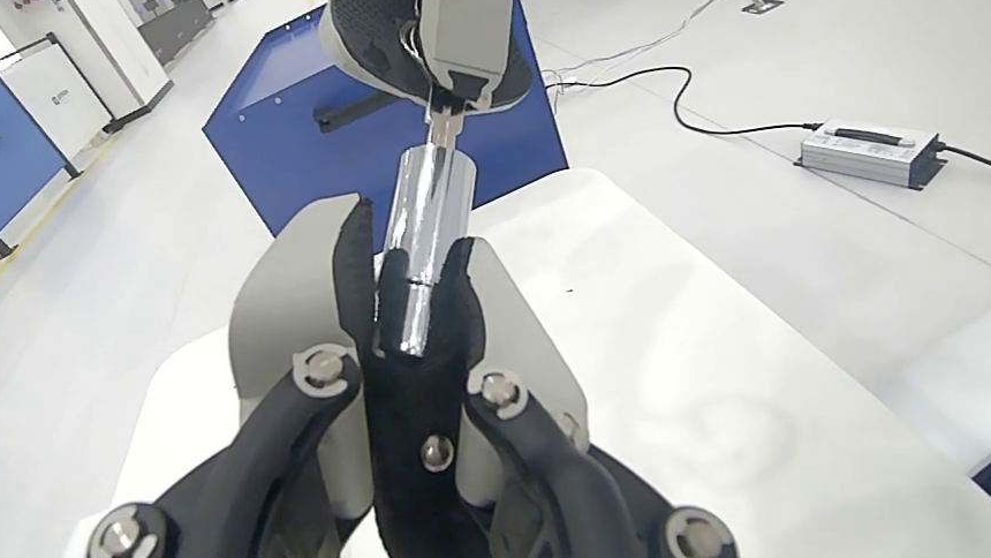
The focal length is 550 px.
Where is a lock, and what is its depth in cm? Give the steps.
Pixel: (422, 264)
Endpoints: (388, 224), (457, 238)
Span in the image = √((457 − 388)² + (238 − 224)²) = 70 px
Real span ≈ 1.6 cm
Depth = focal length × real span / span in the image = 550 × 1.6 / 70 = 12.6 cm
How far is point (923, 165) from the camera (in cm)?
116.6
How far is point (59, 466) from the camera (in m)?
1.637
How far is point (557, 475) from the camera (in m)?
0.079
